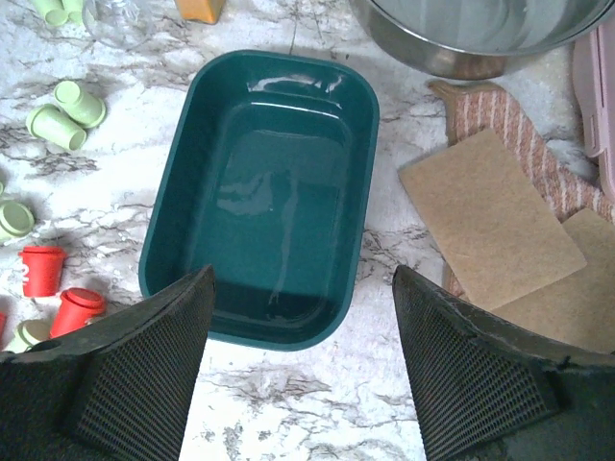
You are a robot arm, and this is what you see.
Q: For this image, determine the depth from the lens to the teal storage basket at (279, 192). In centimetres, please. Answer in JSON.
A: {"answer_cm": 36.3}
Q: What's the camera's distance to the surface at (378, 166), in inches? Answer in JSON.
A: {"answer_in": 14.7}
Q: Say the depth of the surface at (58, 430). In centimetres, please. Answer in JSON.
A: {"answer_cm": 6.0}
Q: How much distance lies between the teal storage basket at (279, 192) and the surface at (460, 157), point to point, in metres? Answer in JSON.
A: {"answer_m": 0.175}
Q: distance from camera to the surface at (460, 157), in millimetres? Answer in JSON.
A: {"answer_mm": 354}
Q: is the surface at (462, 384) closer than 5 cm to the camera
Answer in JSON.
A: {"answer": false}
